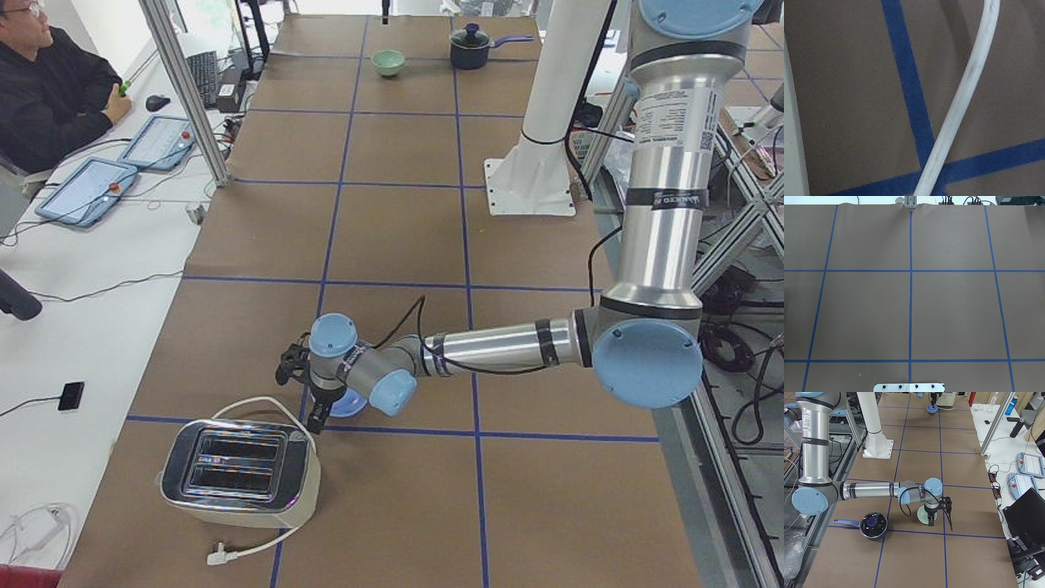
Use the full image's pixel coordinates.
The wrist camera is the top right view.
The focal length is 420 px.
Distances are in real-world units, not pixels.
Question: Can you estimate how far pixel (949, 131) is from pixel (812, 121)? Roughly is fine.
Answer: Approx. 3 inches.

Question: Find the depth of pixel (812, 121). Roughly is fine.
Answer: Approx. 9 inches.

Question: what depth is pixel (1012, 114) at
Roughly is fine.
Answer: Approx. 8 inches.

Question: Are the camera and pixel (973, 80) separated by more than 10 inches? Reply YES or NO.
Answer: NO.

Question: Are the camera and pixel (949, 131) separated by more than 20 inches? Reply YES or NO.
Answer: NO.

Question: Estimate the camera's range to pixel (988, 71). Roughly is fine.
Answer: Approx. 8 inches.

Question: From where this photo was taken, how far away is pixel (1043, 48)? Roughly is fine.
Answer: Approx. 8 inches.

